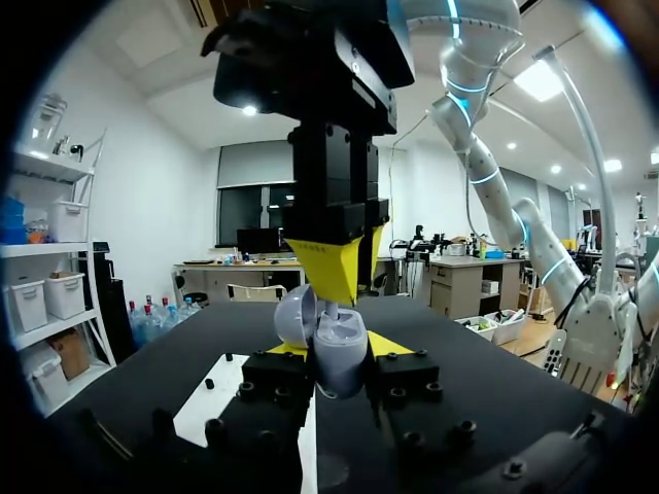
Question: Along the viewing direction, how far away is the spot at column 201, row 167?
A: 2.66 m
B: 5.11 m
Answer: A

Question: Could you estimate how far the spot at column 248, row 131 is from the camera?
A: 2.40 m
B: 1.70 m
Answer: A

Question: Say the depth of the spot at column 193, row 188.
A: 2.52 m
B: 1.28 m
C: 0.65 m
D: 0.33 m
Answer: A

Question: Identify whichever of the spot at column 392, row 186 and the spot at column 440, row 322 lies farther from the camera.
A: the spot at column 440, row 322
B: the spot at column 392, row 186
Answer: B

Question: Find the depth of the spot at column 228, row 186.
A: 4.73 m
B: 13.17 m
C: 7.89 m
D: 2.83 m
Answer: D

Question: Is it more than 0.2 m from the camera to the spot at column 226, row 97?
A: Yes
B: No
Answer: B

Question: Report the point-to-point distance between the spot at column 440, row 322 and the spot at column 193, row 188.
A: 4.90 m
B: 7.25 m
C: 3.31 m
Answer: C

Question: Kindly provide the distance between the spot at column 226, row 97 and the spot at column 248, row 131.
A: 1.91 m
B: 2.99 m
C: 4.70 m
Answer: B

